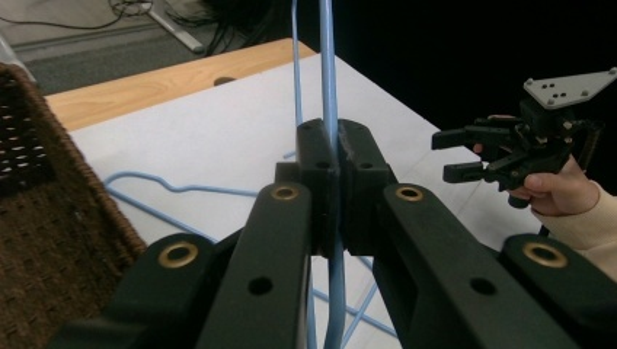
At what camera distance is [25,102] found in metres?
0.26

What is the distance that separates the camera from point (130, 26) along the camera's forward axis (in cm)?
169.4

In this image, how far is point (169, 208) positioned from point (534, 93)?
40.2 centimetres

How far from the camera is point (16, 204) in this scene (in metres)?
0.29

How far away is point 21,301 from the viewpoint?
0.801 feet

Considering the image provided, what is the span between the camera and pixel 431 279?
0.06 m

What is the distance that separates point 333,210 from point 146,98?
0.46 meters

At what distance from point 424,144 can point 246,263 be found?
1.742 feet

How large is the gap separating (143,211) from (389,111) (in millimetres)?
437

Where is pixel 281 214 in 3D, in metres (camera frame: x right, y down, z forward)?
(-0.006, 0.009, 0.072)

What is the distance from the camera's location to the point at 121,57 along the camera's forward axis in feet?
4.94

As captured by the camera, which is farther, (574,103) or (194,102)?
(194,102)

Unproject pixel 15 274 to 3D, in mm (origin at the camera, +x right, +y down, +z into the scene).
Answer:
(-238, 81, 255)

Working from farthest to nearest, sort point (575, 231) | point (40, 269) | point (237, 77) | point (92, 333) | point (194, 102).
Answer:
point (237, 77)
point (194, 102)
point (575, 231)
point (40, 269)
point (92, 333)

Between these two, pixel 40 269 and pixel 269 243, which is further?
pixel 40 269

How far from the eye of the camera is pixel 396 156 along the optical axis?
0.50 m

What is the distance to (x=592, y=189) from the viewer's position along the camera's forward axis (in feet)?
1.15
